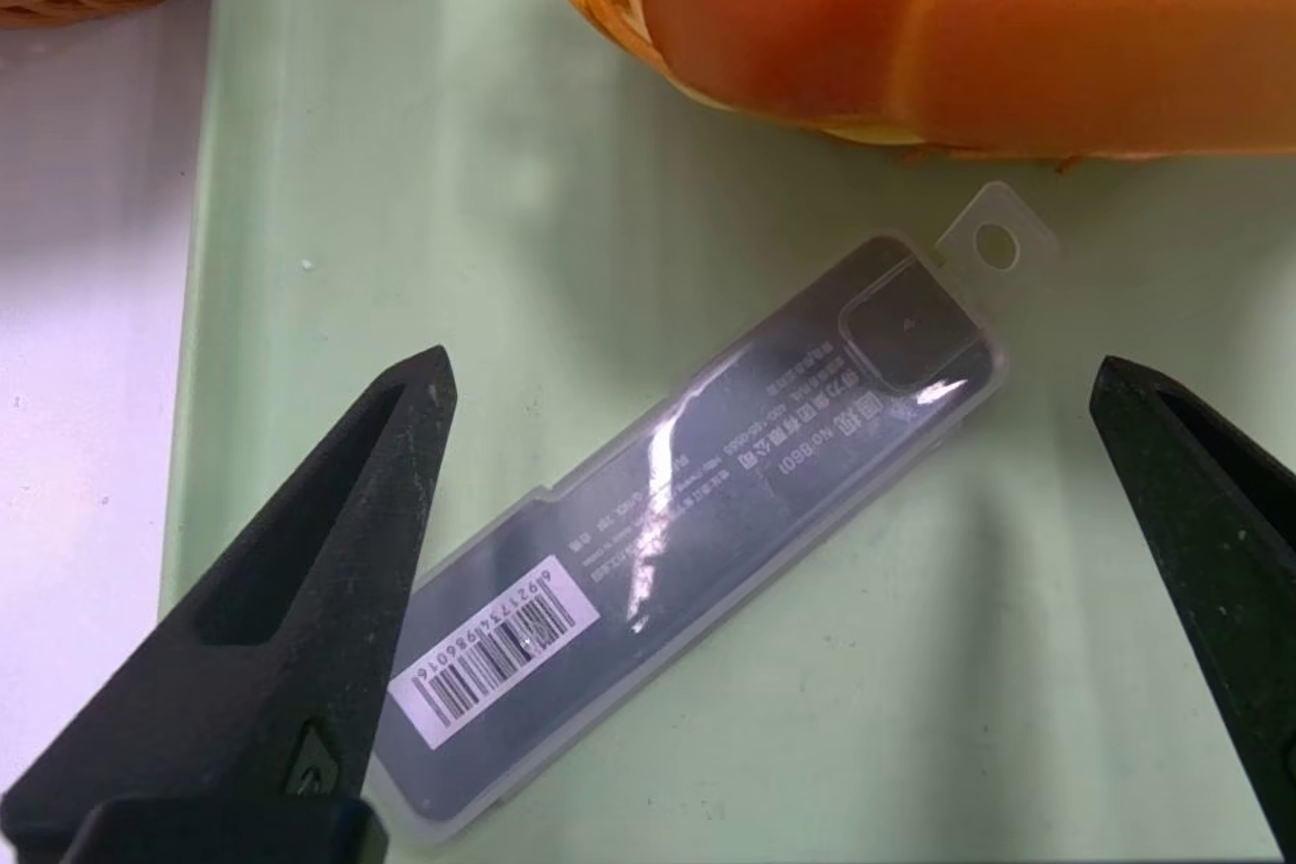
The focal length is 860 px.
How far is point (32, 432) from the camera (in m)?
0.17
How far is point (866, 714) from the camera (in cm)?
14.8
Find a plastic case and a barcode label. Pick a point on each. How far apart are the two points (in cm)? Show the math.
Plastic case: pixel (602, 575), depth ≈ 14.3 cm
Barcode label: pixel (543, 612), depth ≈ 14.2 cm
Difference in the image plane ≈ 1.1 cm
Depth difference = 14.3 − 14.2 = 0.1 cm
Straight-line distance = √(difference in the image plane² + depth difference²) = √(1.1² + 0.1²) = 1.1 cm
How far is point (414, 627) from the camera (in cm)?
14.1
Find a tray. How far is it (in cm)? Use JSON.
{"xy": [478, 195], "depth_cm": 17.2}
